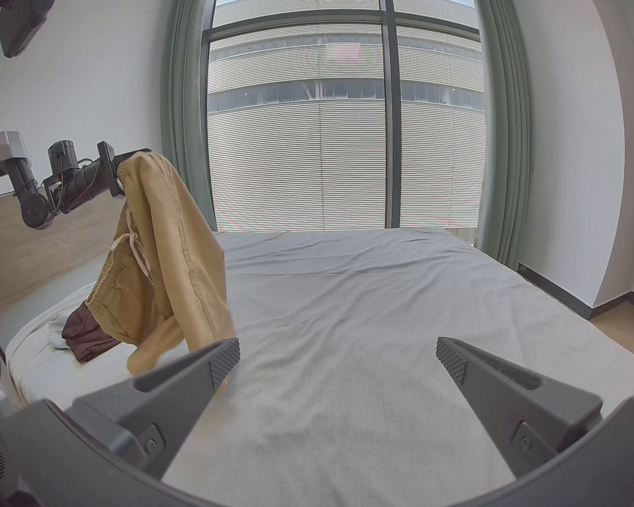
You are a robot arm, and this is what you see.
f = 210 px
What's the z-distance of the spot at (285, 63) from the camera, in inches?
47.7 inches
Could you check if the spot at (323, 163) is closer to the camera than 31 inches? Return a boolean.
false
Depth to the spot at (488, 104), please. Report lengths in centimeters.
98.7 centimeters
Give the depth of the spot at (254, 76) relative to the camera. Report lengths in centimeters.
125.8 centimeters
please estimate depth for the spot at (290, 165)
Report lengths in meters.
1.482 meters
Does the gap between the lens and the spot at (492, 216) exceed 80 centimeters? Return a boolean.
true
